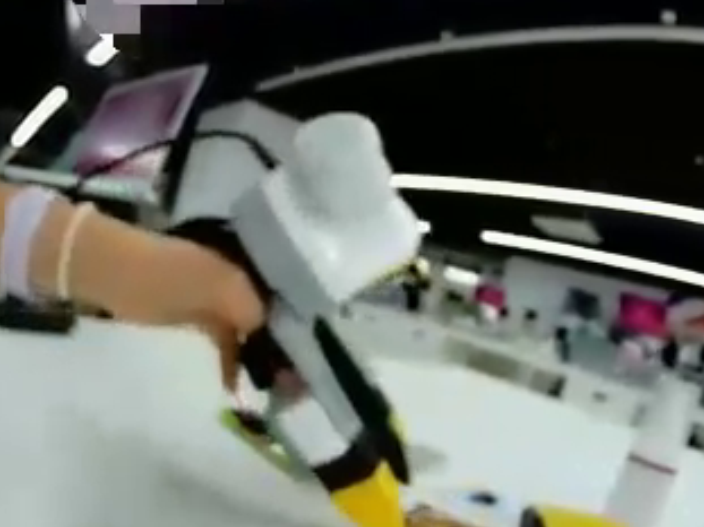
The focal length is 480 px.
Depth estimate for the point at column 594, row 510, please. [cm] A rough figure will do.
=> 34 centimeters
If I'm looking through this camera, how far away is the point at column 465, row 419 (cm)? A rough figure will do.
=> 57 centimeters
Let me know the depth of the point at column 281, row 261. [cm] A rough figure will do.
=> 21 centimeters
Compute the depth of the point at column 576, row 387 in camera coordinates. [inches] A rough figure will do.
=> 86 inches
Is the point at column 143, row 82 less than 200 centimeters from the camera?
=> yep
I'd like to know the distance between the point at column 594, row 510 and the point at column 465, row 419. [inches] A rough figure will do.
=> 10 inches
